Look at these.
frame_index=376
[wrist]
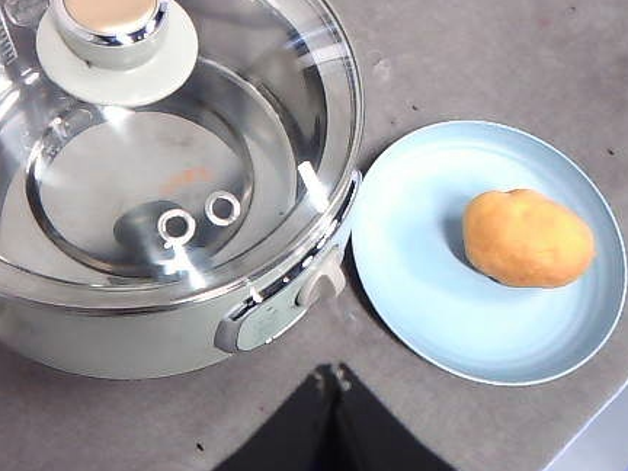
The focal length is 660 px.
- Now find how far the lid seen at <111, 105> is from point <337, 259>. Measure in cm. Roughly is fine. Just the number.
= 14
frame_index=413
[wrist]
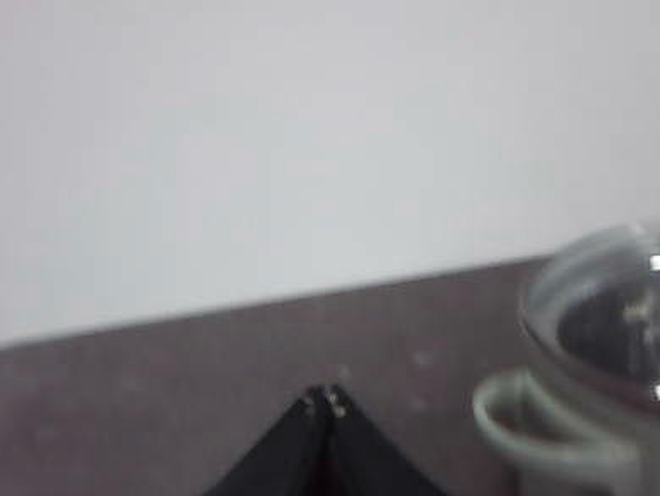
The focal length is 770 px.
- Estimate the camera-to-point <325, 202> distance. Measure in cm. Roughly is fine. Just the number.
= 82
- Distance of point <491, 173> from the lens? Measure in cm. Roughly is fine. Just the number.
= 82
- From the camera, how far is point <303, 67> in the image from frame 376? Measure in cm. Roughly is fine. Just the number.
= 39
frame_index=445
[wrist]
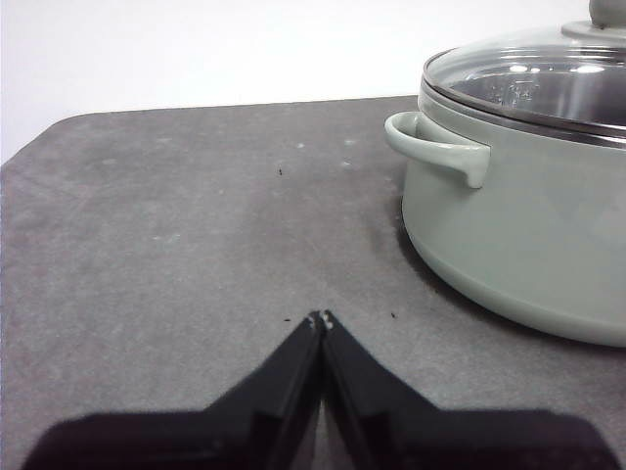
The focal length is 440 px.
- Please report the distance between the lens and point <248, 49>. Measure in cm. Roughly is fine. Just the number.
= 72
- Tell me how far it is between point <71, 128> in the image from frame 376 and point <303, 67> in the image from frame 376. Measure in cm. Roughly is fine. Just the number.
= 16
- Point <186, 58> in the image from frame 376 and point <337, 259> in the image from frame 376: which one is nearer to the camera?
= point <186, 58> in the image from frame 376
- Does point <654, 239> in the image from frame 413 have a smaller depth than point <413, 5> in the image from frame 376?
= Yes
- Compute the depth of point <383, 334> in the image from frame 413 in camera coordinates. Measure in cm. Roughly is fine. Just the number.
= 70
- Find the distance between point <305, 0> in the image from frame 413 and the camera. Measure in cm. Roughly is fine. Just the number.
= 75
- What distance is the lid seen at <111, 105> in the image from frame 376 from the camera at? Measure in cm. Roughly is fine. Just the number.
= 30
